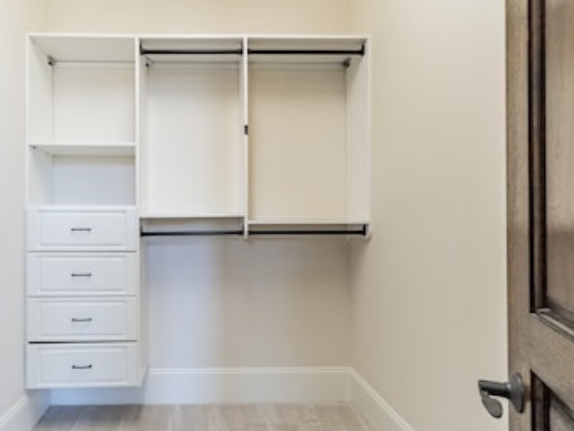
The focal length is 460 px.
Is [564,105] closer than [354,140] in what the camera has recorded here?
Yes

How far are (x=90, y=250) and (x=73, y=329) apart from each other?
39cm

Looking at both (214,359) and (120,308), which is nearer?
(120,308)

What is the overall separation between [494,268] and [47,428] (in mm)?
2113

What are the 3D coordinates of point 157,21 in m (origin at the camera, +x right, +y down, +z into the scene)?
(-0.74, -1.09, 2.52)

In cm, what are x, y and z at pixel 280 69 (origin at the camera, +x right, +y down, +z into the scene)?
(-6, -82, 265)

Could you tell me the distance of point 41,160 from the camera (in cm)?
225

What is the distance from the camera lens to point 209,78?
8.46ft

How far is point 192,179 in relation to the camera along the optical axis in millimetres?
2578

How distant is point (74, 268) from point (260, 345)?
1135mm

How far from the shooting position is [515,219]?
2.64 feet

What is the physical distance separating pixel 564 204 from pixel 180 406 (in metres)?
2.32

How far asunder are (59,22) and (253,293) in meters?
1.88

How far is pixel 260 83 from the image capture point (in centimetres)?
264

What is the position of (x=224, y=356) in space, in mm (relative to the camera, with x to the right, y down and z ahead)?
(-373, 803, 2610)

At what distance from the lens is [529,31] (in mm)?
761

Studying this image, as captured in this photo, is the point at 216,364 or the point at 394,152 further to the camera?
the point at 216,364

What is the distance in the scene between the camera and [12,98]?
6.41 ft

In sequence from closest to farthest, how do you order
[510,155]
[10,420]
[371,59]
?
1. [510,155]
2. [10,420]
3. [371,59]

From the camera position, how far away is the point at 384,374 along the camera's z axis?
7.36ft

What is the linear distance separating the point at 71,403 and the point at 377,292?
1.74 meters

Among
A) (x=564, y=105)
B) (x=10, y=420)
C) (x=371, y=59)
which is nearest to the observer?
(x=564, y=105)

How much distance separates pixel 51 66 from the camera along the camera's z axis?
2403 millimetres
